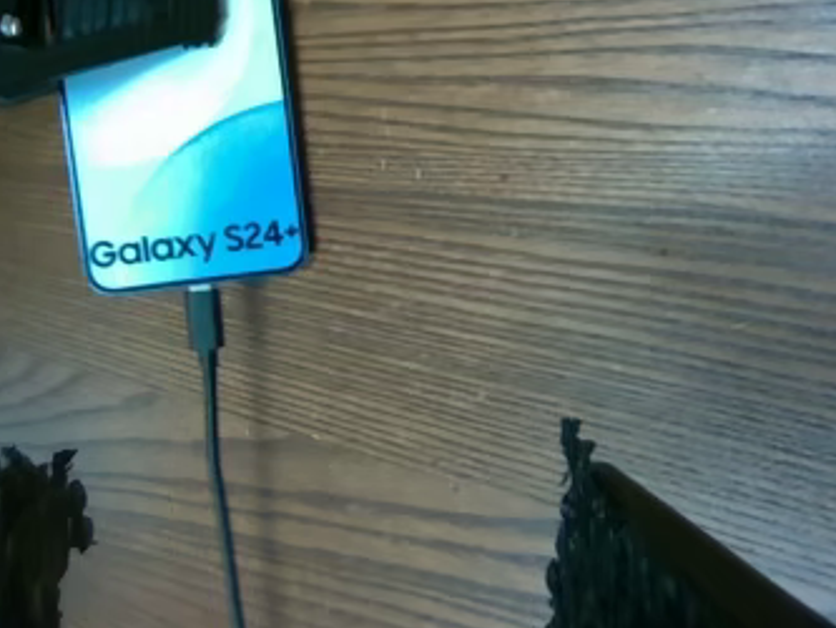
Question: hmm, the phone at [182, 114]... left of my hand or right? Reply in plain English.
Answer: To bring the tool in line with the phone at [182, 114], nudge it left.

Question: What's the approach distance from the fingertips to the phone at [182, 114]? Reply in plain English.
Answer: The along-axis distance from the fingertips to the phone at [182, 114] works out to 19 centimetres.

